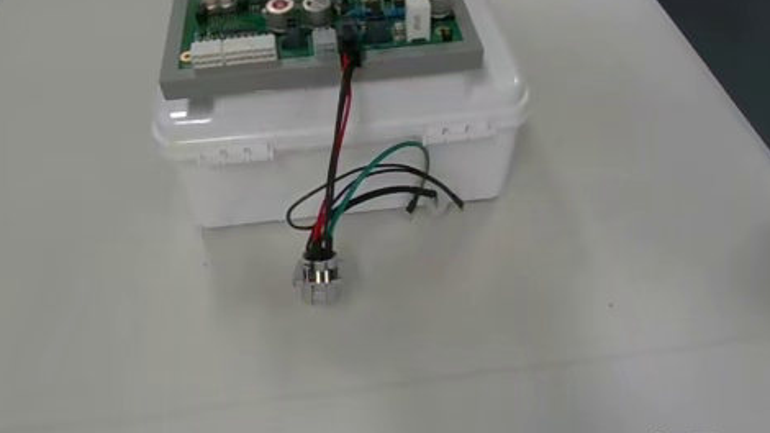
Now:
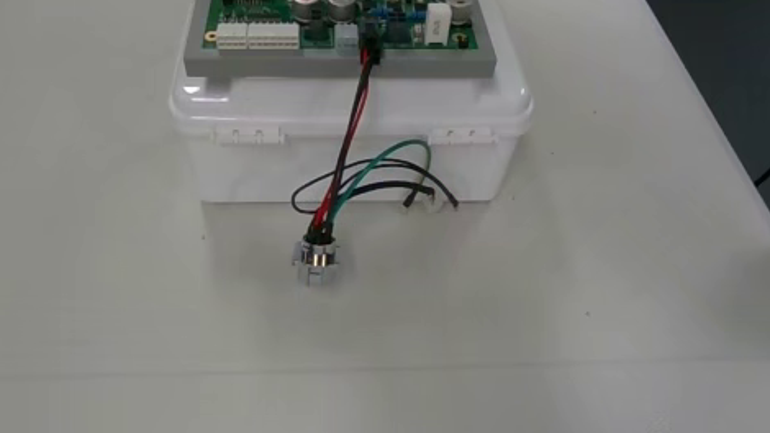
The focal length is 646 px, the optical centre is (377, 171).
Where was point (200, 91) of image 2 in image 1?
[183, 114]
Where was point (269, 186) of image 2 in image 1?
[265, 205]
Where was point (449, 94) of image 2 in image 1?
[439, 90]
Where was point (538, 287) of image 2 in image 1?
[554, 283]
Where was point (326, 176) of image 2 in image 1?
[320, 189]
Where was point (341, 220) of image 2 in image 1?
[341, 233]
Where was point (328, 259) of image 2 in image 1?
[331, 275]
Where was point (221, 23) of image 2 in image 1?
[196, 42]
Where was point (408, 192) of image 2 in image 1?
[410, 197]
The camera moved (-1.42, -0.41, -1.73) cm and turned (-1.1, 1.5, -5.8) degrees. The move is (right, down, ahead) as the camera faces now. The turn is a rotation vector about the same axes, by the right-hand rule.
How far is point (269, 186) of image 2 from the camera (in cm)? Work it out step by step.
Same point in image 1: (265, 205)
Lens distortion: small
Corrected for the turn = (265, 205) rotated by (1.1, -1.5, 5.8) degrees = (245, 180)
Parallax in x = 245 - 269 = -24 px
Pixels from centre = 245 - 377 = -132 px
Depth = (focal length * move right - pixels from centre * move ahead) / parallax = (646 * (-1.42) - (-132) * (-1.73)) / (-24) = (-917.32 - 228.36) / (-24) = -1145.68 / (-24) = 47.7 cm
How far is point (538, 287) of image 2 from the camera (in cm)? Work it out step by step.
Same point in image 1: (554, 283)
Lens distortion: small
Corrected for the turn = (554, 283) rotated by (1.1, -1.5, 5.8) degrees = (524, 286)
Parallax in x = 524 - 538 = -14 px
Pixels from centre = 524 - 377 = 147 px
Depth = (focal length * move right - pixels from centre * move ahead) / parallax = (646 * (-1.42) - 147 * (-1.73)) / (-14) = (-917.32 - (-254.31)) / (-14) = -663.01 / (-14) = 47.4 cm
